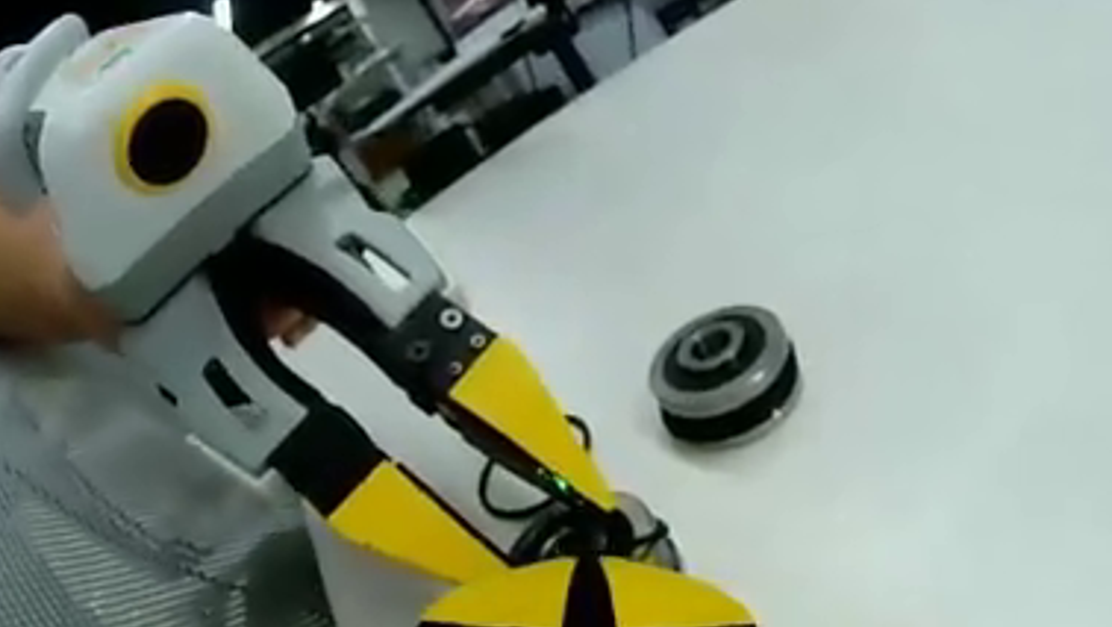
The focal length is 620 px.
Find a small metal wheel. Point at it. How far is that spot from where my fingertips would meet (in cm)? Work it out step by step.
Where the fingertips would meet: at (606, 533), depth ≈ 12.5 cm
Small metal wheel: at (728, 372), depth ≈ 16.2 cm
Ahead = object depth - fingertip depth = 16.2 - 12.5 = 3.7 cm
Right of the fingertips ≈ 3.4 cm
Down from the fingertips ≈ -2.9 cm
Straight-line distance = √(ahead² + right² + down²) = √(3.7² + 3.4² + (-2.9)²) = 5.8 cm
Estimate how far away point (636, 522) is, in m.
0.13
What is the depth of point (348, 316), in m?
0.16
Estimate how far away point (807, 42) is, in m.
0.47
